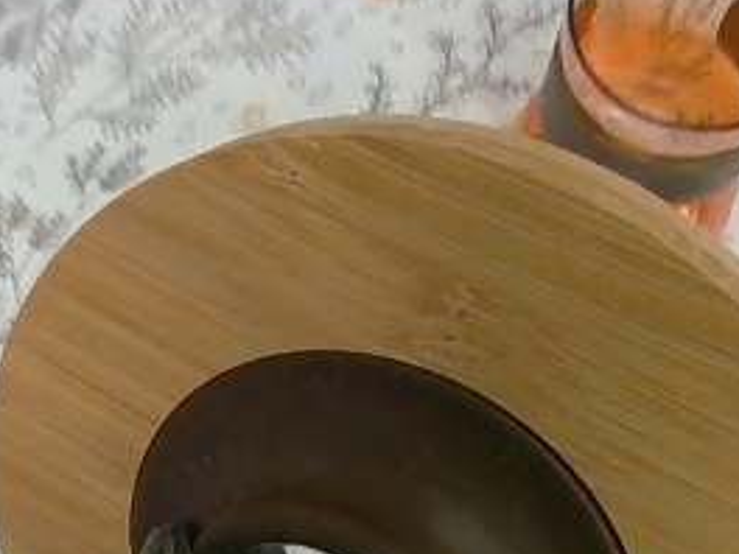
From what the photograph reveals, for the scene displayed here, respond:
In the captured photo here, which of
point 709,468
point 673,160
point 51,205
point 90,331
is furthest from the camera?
point 51,205

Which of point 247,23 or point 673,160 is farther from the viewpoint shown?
point 247,23

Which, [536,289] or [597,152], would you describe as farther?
[597,152]

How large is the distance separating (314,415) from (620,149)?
230 mm

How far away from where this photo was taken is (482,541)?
12.3cm

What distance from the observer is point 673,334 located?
0.12 meters

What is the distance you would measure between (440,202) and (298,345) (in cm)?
2.5

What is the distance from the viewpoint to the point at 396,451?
0.412 feet

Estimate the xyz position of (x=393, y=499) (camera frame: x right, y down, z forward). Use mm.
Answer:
(3, 25, 124)

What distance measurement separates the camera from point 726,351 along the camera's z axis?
0.12m

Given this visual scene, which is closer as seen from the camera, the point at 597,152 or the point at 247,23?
the point at 597,152

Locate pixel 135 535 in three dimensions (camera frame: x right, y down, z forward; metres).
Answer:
(-0.032, 0.036, 0.146)

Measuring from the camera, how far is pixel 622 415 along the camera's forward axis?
12.2 centimetres

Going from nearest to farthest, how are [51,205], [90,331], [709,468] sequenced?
1. [709,468]
2. [90,331]
3. [51,205]

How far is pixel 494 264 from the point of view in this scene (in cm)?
12.2

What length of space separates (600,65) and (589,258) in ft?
0.88

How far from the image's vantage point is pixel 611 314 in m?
0.12

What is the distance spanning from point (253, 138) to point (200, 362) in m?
0.03

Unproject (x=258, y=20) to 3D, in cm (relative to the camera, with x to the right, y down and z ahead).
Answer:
(-4.8, -10.7, 47.7)

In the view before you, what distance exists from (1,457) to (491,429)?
73 millimetres

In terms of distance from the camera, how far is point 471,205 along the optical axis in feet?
0.40

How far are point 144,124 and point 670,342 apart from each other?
0.37 meters

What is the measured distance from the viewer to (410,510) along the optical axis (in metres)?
0.12
